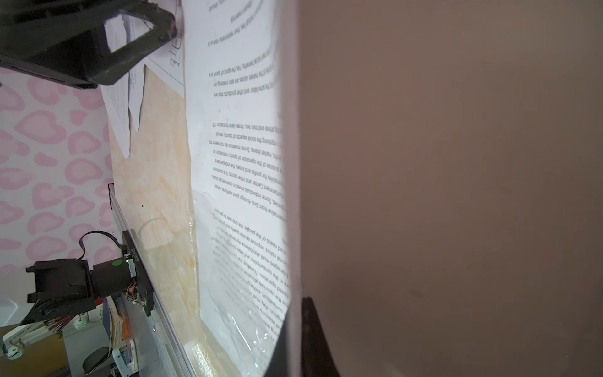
Determine whether the surface at (51, 187) is located at a distance greater than 31 centimetres from the camera. Answer yes or no. Yes
Which object lies further away from the lens, the surface at (251, 138) or the surface at (201, 255)? Use a full sentence. Ranking the surface at (251, 138) and the surface at (201, 255) by depth, the farther comes out as the surface at (201, 255).
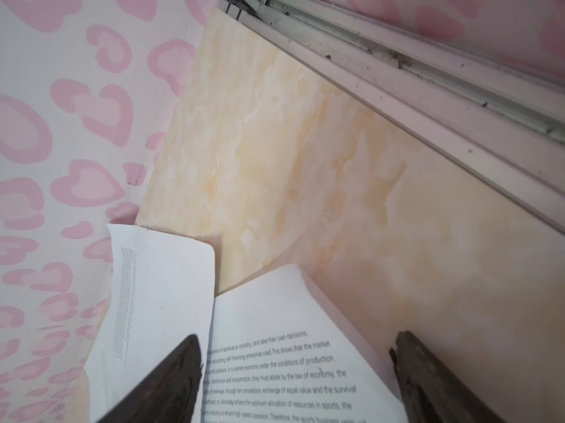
Determine whether the surface at (85, 87) is located at a distance greater than 45 centimetres from the camera. Answer yes or no. No
Which object lies further away from the lens, the surface at (27, 279) or the surface at (393, 164)? Use a full sentence. Ranking the surface at (27, 279) and the surface at (393, 164) by depth, the farther comes out as the surface at (27, 279).
